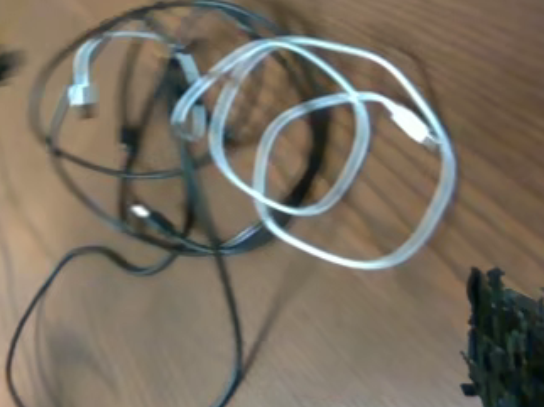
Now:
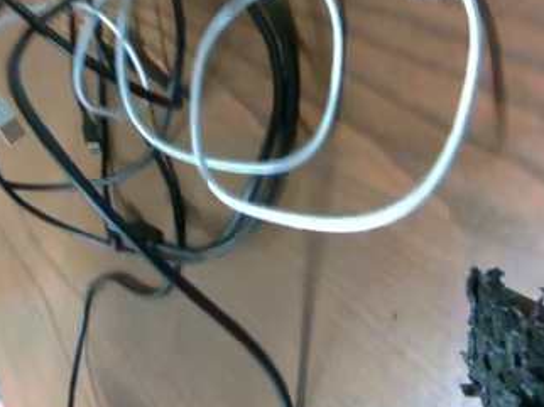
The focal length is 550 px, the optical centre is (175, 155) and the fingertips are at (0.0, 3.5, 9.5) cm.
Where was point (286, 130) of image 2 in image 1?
[301, 189]
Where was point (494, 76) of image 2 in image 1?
[450, 211]
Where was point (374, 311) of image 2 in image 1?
[324, 321]
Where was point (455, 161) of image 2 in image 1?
[417, 252]
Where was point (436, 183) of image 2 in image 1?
[402, 260]
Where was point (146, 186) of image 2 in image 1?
[160, 190]
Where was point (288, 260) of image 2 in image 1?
[270, 273]
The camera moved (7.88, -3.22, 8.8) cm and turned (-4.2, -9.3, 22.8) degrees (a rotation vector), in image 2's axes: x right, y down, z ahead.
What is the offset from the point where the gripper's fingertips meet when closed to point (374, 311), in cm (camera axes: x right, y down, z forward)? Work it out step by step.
Match in image 1: (324, 321)
Lens distortion: small
Without the rotation = (324, 321) rotated by (4.2, 9.3, -22.8) degrees = (469, 197)
Disparity in y = 197 − 311 = -114 px
Pixels from centre = 197 − 155 = 42 px
Depth = (focal length × move down − pixels from centre × move ahead) / disparity = (550 × (-3.22) − 42 × 8.8) / (-114) = (-1771 − 369.6) / (-114) = -2140.6 / (-114) = 18.8 cm
Right of the camera = (x − centre x) × depth / focal length = (374 − 175) × 18.8 / 550 = 6.8 cm
Down from the camera = (y − centre y) × depth / focal length = (311 − 155) × 18.8 / 550 = 5.3 cm
Offset = (right, down, depth) − fingertips = (6.8, 5.3, 18.8) − (0.0, 3.5, 9.5) = (6.8, 1.8, 9.3) cm
Between the fingers? no
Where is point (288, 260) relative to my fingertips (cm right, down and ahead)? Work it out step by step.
Match in image 1: (270, 273)
Lens distortion: small
Without the rotation = (270, 273) rotated by (4.2, 9.3, -22.8) degrees = (394, 172)
Disparity in x = 394 − 288 = 106 px
Pixels from centre = 394 − 175 = 219 px
Depth = (focal length × move right − pixels from centre × move ahead) / disparity = (550 × 7.88 − 219 × 8.8) / 106 = (4334 − 1927.2) / 106 = 2406.8 / 106 = 22.7 cm
Right of the camera = (x − centre x) × depth / focal length = (288 − 175) × 22.7 / 550 = 4.7 cm
Down from the camera = (y − centre y) × depth / focal length = (260 − 155) × 22.7 / 550 = 4.3 cm
Offset = (right, down, depth) − fingertips = (4.7, 4.3, 22.7) − (0.0, 3.5, 9.5) = (4.7, 0.8, 13.2) cm
Between the fingers? no
